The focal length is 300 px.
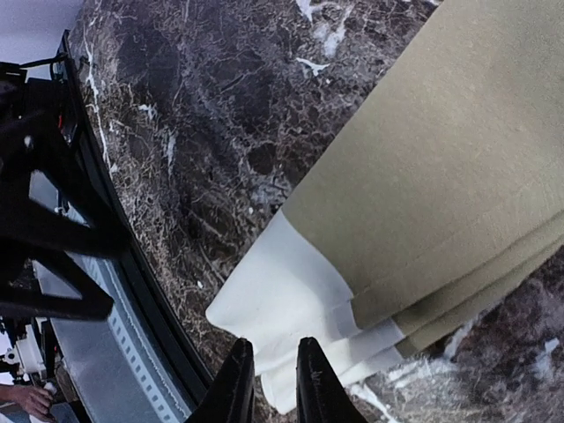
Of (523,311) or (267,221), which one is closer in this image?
(523,311)

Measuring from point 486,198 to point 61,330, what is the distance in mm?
647

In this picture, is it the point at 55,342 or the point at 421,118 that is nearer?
the point at 421,118

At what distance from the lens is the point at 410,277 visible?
97 mm

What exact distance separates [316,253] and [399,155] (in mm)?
50

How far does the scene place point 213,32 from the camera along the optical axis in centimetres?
16.3

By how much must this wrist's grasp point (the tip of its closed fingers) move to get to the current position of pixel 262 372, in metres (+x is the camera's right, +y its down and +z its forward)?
(-0.007, 0.034, 0.052)

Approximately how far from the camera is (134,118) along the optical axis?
221 millimetres

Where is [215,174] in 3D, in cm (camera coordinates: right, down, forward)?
(-3.3, -2.1, 16.6)

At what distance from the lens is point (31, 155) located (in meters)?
0.10

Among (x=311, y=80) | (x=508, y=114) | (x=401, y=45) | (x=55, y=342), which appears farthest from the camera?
(x=55, y=342)

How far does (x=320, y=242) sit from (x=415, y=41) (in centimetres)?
8.6

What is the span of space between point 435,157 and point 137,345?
267 mm

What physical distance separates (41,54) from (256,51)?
1.866 feet

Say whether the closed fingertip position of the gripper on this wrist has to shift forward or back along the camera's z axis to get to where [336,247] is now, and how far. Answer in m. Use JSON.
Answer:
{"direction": "forward", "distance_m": 0.021}

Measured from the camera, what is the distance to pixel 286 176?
0.452 ft

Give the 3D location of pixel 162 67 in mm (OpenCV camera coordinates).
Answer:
(-82, -106, 195)

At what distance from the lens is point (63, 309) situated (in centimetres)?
11.3

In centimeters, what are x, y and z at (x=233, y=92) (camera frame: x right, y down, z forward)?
(-2.2, -6.5, 15.5)

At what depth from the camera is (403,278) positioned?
0.325ft

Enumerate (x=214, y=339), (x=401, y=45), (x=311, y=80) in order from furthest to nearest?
1. (x=214, y=339)
2. (x=311, y=80)
3. (x=401, y=45)

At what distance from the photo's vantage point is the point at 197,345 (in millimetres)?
187

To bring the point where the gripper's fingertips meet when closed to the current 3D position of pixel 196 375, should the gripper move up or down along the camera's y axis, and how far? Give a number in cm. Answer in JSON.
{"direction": "down", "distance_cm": 6.7}

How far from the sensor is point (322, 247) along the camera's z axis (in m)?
0.12

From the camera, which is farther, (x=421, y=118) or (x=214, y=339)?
(x=214, y=339)

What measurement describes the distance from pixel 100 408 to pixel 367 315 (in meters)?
0.51

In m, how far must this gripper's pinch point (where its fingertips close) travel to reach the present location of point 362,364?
0.04
